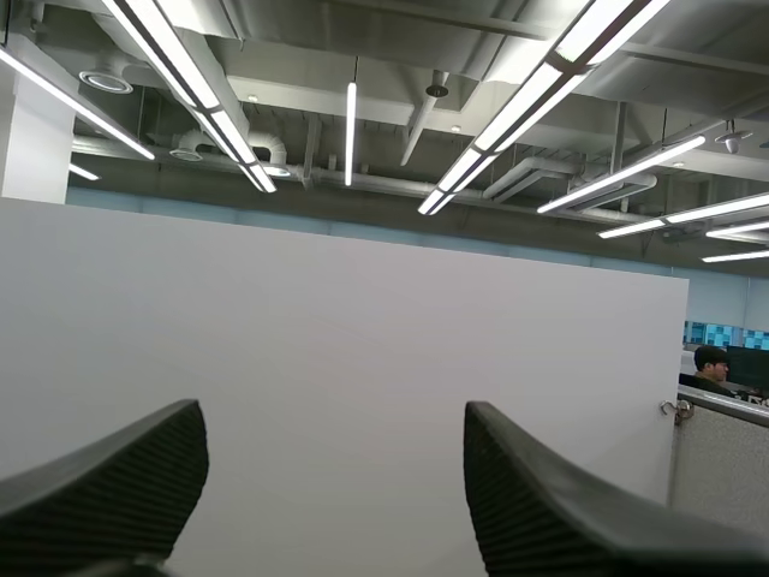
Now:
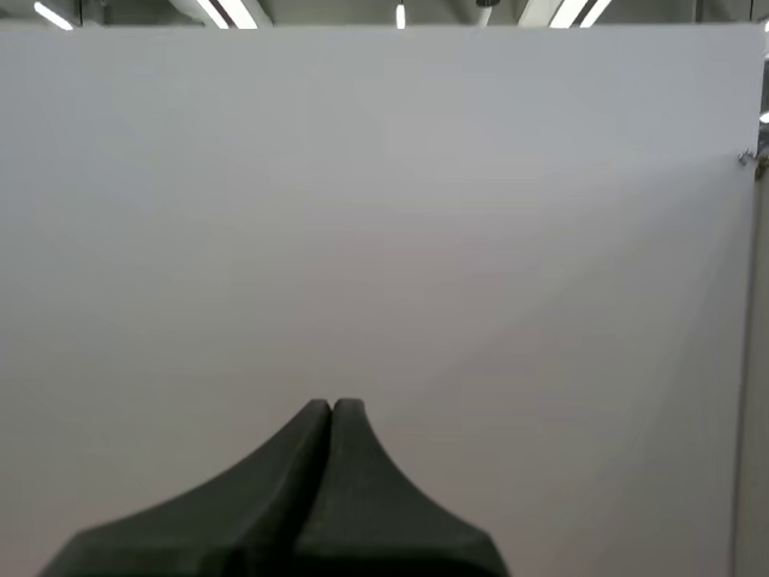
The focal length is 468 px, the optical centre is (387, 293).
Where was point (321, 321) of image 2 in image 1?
[204, 561]
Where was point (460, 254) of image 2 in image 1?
[372, 492]
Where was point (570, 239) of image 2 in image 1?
hidden
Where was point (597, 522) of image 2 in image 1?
out of view
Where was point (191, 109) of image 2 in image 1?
[68, 305]
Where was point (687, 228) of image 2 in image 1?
[609, 474]
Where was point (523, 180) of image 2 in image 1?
[445, 416]
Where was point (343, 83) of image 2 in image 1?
[254, 294]
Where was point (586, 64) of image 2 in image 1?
[519, 298]
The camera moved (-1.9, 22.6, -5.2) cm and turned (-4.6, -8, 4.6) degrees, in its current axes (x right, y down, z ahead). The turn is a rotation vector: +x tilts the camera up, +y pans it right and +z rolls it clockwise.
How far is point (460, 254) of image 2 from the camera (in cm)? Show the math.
Match in image 1: (372, 492)
Lens distortion: small
With the camera's turn undone = (372, 492) rotated by (4.6, 8, -4.6) degrees = (451, 448)
Disparity in y = 448 - 254 = 194 px
Pixels from centre = 448 - 293 = 155 px
Depth = (focal length * move down - pixels from centre * move ahead) / disparity = (468 * 22.6 - 155 * (-5.2)) / 194 = (10576.8 - (-806)) / 194 = 11382.8 / 194 = 58.7 cm
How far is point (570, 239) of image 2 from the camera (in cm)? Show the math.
Match in image 1: hidden, so can't triangulate
Depth ~ 57.3 cm
